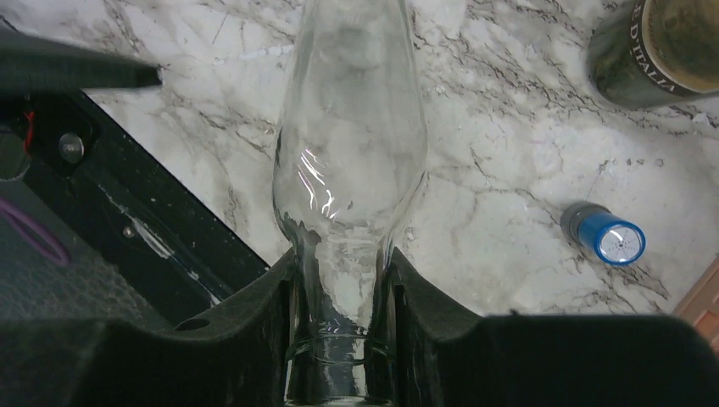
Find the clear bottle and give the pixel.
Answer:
(352, 153)

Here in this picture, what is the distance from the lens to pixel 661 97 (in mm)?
204

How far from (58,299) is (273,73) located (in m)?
0.355

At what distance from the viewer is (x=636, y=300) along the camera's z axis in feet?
0.909

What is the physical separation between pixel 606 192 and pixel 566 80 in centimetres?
8.8

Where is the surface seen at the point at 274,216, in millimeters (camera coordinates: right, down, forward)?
(-77, 10, 325)

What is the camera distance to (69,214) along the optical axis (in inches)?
15.17

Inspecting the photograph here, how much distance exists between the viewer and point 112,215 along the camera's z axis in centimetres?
37.3

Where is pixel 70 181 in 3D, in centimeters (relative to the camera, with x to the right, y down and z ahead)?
(-30.2, -2.6, 37.8)

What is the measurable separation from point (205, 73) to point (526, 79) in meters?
0.269

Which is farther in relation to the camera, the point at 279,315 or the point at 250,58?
the point at 250,58

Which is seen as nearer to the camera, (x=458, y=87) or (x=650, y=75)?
(x=650, y=75)

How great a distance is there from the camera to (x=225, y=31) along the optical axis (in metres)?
0.318

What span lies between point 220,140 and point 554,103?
0.279 meters

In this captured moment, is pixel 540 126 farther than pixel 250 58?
No

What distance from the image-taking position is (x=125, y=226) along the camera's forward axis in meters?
0.371

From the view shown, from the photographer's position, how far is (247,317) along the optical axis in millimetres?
77

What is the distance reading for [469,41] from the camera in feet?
0.906
